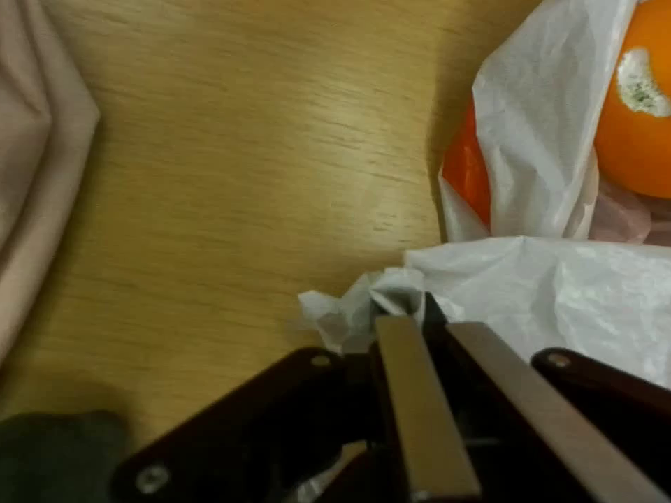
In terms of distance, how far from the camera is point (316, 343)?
0.208 m

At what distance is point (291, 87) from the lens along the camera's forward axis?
0.210 m

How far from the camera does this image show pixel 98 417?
176 millimetres

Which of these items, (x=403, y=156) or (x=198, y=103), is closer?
(x=198, y=103)

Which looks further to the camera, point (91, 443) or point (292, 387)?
point (91, 443)

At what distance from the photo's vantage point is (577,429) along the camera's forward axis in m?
0.090

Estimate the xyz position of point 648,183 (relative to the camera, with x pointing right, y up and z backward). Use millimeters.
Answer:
(116, 25, -197)

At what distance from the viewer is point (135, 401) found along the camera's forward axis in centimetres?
19.0

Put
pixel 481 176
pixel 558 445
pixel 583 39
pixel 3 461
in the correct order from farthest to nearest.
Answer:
pixel 481 176, pixel 583 39, pixel 3 461, pixel 558 445

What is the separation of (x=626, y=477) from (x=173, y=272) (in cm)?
16.0

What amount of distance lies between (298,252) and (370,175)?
0.045m

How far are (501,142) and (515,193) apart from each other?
0.80 inches

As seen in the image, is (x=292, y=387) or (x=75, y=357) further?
(x=75, y=357)

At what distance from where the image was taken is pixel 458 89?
229 mm

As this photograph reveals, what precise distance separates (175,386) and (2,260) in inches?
2.97

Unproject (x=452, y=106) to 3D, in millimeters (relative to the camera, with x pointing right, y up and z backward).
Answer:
(51, 64, -228)

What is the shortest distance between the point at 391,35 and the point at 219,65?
75 millimetres

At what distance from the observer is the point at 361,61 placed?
0.218m

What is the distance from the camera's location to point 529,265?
0.547ft

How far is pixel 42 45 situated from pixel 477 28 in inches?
6.95

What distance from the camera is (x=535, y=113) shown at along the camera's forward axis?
0.196 m

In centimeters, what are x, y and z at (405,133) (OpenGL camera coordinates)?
(3.0, 5.1, -22.2)

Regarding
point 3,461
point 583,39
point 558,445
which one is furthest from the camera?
point 583,39
